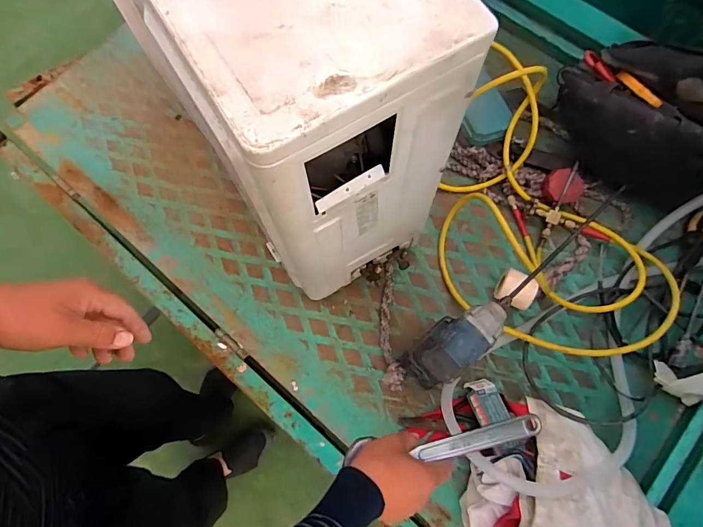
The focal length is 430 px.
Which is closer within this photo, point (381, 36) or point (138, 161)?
point (381, 36)

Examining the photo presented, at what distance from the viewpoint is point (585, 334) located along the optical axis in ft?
2.72

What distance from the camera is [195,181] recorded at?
928mm

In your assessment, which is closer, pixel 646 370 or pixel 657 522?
pixel 657 522

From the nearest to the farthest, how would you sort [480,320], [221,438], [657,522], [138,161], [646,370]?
1. [480,320]
2. [657,522]
3. [646,370]
4. [138,161]
5. [221,438]

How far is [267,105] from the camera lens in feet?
1.12

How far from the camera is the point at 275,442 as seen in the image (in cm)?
127.2

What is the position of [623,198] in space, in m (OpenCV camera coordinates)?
(0.542, -0.130, 0.857)

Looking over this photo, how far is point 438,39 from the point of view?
0.36 m

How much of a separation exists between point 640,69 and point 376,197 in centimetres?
64.2

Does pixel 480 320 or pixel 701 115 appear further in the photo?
pixel 701 115

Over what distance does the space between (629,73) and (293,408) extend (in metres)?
0.89

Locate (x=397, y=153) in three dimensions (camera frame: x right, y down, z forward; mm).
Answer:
(49, -117, 460)

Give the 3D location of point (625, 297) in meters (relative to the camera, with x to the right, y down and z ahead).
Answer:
(0.501, 0.062, 0.786)

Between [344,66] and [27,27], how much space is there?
2.23m

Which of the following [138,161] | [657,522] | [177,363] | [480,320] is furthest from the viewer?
[177,363]

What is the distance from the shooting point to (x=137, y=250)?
868 mm

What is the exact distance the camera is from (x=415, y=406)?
0.79m

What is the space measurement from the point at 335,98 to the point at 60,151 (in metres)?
0.87

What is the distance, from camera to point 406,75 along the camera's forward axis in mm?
352

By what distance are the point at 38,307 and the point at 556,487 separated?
26.64 inches

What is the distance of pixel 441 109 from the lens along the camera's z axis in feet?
1.39

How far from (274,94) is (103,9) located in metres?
2.00
